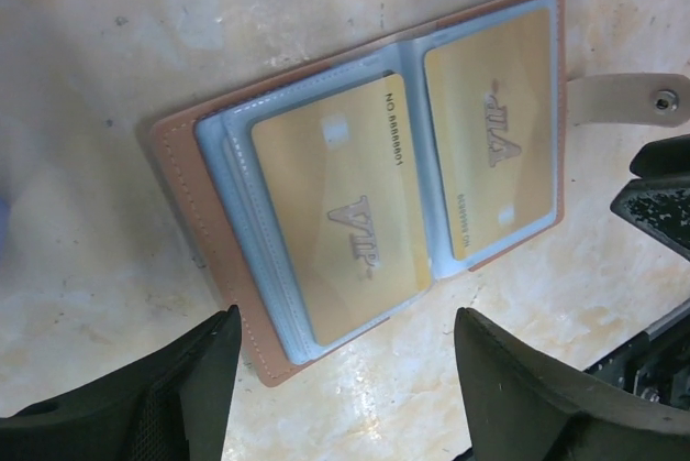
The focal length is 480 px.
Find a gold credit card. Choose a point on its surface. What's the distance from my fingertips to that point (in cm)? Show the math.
Where the fingertips would meet: at (346, 320), depth ≈ 14.9 cm
Gold credit card: at (488, 77), depth ≈ 17.1 cm
Forward = object depth - fingertip depth = 17.1 - 14.9 = 2.2 cm
Right of the fingertips ≈ 5.1 cm
Down from the fingertips ≈ -8.5 cm
Distance = √(forward² + right² + down²) = √(2.2² + 5.1² + (-8.5)²) = 10.2 cm
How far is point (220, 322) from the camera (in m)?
0.130
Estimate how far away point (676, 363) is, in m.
0.351
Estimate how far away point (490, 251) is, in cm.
20.7
